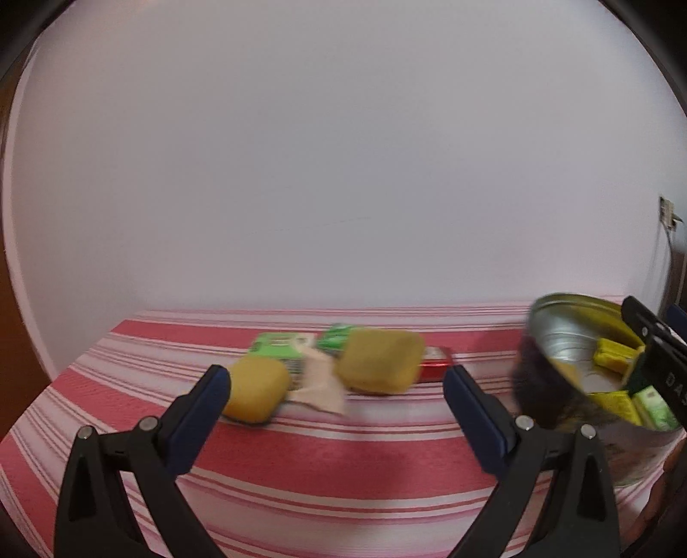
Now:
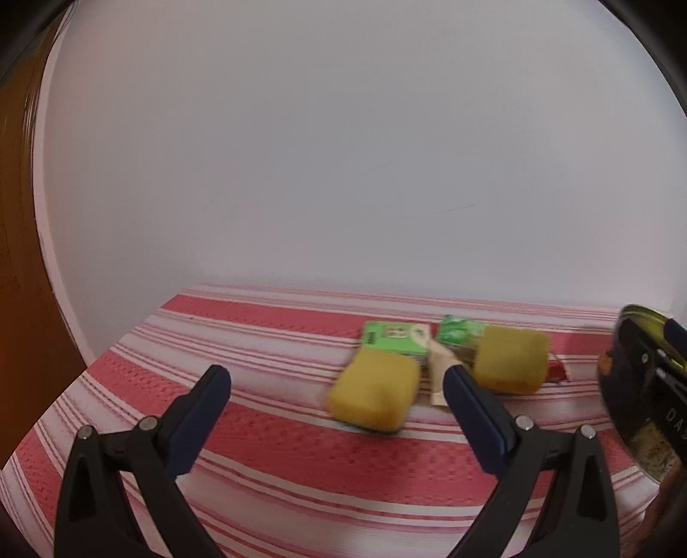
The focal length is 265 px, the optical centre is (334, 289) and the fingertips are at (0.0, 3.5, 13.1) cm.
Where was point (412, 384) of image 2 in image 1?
[281, 385]
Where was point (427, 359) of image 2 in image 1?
[301, 363]
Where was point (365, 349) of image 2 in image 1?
[246, 356]
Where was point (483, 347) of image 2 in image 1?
[348, 350]
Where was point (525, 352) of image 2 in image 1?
[390, 353]
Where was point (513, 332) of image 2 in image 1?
[379, 335]
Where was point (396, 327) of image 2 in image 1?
[281, 337]
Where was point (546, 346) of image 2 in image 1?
[419, 346]
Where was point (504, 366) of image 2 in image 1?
[368, 367]
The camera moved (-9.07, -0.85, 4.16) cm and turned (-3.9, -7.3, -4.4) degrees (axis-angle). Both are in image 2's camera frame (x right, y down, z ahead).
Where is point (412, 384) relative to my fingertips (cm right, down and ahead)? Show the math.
In image 1: (281, 385)
Lens distortion: too large to triangulate
Depth: about 19.2 cm
Right of the camera: about 6.1 cm
Down from the camera: about 7.5 cm
From the fingertips = (right, down, depth) - fingertips = (6.1, 7.5, 19.2) - (0.0, 3.5, 13.1) = (6.1, 4.0, 6.1) cm
Between the fingers? no
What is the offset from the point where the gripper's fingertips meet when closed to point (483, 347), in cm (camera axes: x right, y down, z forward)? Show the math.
In image 1: (348, 350)
Lens distortion: too large to triangulate
Depth: about 20.4 cm
Right of the camera: about 13.2 cm
Down from the camera: about 5.2 cm
From the fingertips = (right, down, depth) - fingertips = (13.2, 5.2, 20.4) - (0.0, 3.5, 13.1) = (13.2, 1.7, 7.3) cm
Between the fingers? no
